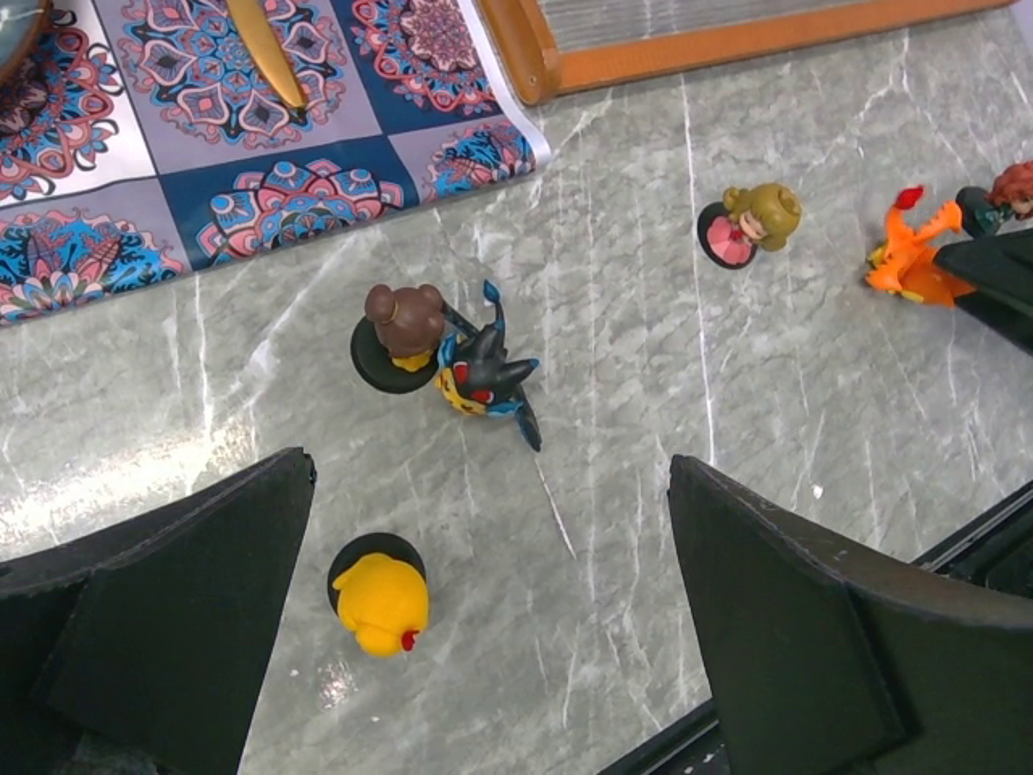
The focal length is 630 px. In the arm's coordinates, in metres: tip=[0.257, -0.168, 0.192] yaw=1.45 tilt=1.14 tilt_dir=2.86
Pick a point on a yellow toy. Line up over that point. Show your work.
Yellow toy: pixel (378, 577)
Going straight down, the gripper lands at: (382, 502)
Offset right in the image: about -0.006 m
Offset up in the image: about -0.033 m
Image right, in the arm's axes = (cos(yaw), sin(yaw)) = (cos(1.45), sin(1.45)) = (0.121, 0.993)
Image up, in the arm's axes = (-sin(yaw), cos(yaw)) = (-0.993, 0.121)
Move = offset right * image right + offset up * image up = -0.006 * (0.121, 0.993) + (-0.033) * (-0.993, 0.121) = (0.032, -0.010) m
Target = tip + move = (0.257, -0.168) + (0.032, -0.010) = (0.289, -0.178) m
Distance to move = sqrt(0.032^2 + (-0.010)^2) = 0.034 m
Lined up to begin with (within 0.02 m)? 0.034 >= 0.02, so no
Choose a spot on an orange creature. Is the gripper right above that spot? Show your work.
Orange creature: pixel (906, 270)
Going straight down, the gripper lands at: (382, 502)
Offset right in the image: about 0.344 m
Offset up in the image: about 0.169 m
Image right, in the arm's axes = (cos(yaw), sin(yaw)) = (cos(1.45), sin(1.45)) = (0.121, 0.993)
Image up, in the arm's axes = (-sin(yaw), cos(yaw)) = (-0.993, 0.121)
Move = offset right * image right + offset up * image up = 0.344 * (0.121, 0.993) + 0.169 * (-0.993, 0.121) = (-0.126, 0.362) m
Target = tip + move = (0.257, -0.168) + (-0.126, 0.362) = (0.131, 0.194) m
Distance to move = sqrt((-0.126)^2 + 0.362^2) = 0.383 m
Lined up (within 0.02 m)? 0.383 >= 0.02, so no
